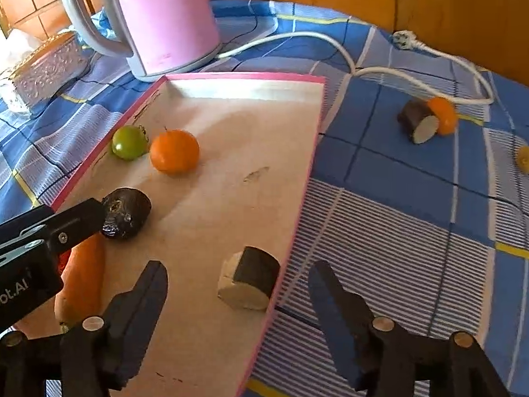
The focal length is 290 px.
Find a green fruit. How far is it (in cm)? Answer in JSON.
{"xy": [129, 142], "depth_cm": 25.2}
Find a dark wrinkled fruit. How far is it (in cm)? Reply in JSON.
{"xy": [125, 212], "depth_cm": 19.8}
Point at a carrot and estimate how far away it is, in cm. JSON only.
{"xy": [83, 278], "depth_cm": 16.6}
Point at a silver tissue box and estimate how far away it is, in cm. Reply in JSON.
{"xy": [45, 73], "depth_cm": 41.8}
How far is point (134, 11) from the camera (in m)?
0.298
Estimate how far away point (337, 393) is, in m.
0.122
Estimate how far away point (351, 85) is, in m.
0.280
